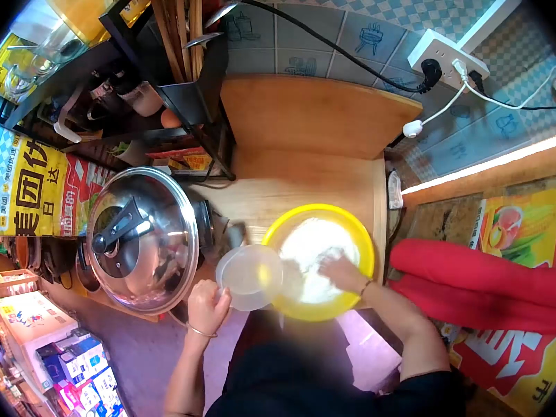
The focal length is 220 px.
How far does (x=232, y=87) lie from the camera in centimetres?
37.1

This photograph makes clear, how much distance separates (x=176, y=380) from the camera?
0.261 m

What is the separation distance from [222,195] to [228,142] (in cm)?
16.2

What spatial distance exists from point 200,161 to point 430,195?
0.809 m

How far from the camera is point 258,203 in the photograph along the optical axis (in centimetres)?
64.7

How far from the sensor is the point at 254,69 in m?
0.339

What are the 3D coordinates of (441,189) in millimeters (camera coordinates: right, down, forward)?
(598, -75, 612)

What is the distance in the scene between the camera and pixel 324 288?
1.950ft

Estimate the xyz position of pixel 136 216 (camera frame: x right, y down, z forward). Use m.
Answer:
(-0.243, 0.011, 0.309)

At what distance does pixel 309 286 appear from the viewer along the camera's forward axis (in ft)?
1.968

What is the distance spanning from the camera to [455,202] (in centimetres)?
51.3

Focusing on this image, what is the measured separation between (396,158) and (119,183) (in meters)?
0.906

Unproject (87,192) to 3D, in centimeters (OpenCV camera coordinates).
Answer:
(-52.6, -5.3, 41.3)

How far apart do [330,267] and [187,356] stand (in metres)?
0.416

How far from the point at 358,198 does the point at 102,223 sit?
732 millimetres

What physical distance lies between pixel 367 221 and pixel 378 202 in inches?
3.02

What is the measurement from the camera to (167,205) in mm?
441

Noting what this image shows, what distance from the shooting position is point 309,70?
1.108ft
